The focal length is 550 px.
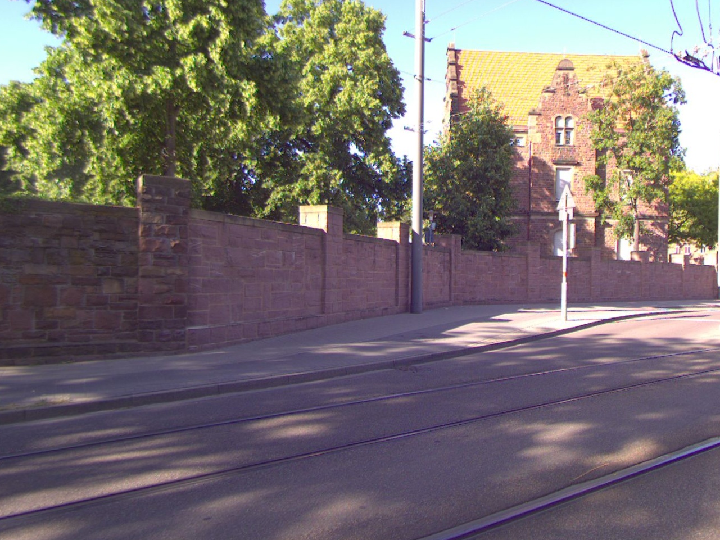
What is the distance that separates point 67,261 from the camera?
883cm

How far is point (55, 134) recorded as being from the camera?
1556 centimetres

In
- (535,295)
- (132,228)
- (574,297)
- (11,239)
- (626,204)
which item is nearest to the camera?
(11,239)

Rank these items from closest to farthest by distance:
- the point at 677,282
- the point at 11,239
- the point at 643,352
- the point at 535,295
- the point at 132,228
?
the point at 11,239 → the point at 132,228 → the point at 643,352 → the point at 535,295 → the point at 677,282

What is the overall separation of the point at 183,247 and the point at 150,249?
0.51m

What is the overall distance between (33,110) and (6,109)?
1.59 m

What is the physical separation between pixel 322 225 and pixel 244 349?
4425 millimetres

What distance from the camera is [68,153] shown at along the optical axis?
17.0 m

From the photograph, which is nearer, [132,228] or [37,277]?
[37,277]

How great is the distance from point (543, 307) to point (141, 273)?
14.8m

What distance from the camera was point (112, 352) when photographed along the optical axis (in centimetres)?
901

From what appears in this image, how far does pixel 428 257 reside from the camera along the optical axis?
19.2 meters

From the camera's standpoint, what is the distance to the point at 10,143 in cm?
1826

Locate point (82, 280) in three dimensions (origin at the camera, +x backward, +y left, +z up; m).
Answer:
(-8.89, 4.16, -0.15)

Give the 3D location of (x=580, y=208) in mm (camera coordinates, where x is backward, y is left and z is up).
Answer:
(-41669, -17274, 4604)

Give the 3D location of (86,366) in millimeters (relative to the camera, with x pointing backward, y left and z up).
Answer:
(-8156, 3761, -1283)

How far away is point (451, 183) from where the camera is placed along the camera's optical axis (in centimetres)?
2637

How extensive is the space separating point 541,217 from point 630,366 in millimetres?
35361

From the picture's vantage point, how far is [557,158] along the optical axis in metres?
41.8

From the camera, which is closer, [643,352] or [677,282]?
[643,352]

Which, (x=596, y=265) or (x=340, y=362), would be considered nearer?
(x=340, y=362)

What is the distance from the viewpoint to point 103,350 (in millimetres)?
8987

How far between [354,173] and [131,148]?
56.9 feet
